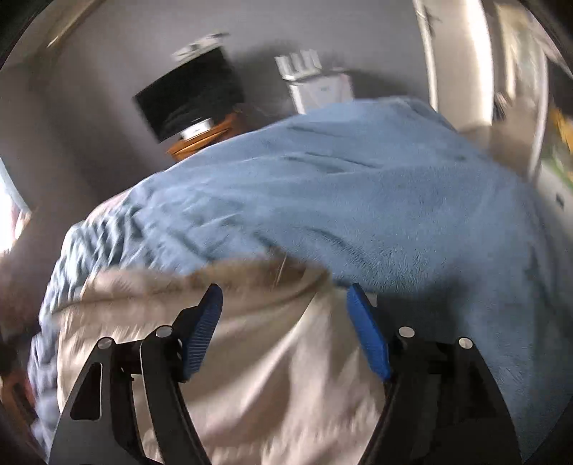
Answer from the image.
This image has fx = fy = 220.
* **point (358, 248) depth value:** 28 centimeters.
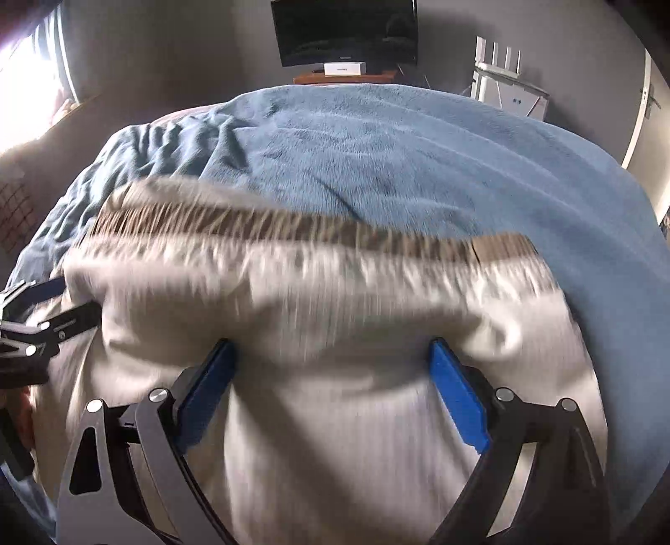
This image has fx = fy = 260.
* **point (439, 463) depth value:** 8 centimeters.
